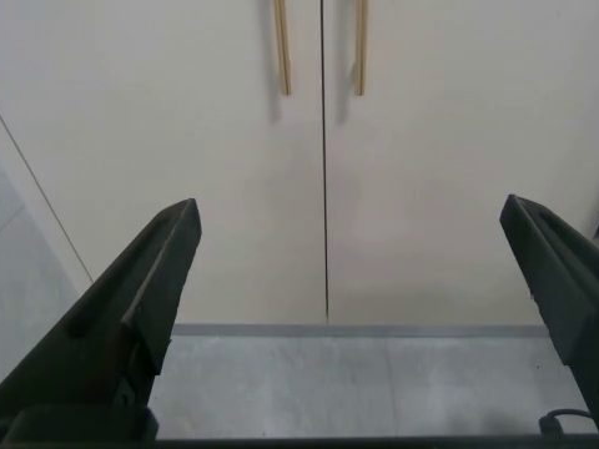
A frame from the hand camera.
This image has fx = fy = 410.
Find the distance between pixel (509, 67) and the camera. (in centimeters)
roughly 42.8 cm
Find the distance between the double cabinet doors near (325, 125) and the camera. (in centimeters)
roughly 48.4 cm
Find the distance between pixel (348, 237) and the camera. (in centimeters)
roughly 59.9 cm
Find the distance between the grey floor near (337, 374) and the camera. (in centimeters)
roughly 78.7 cm
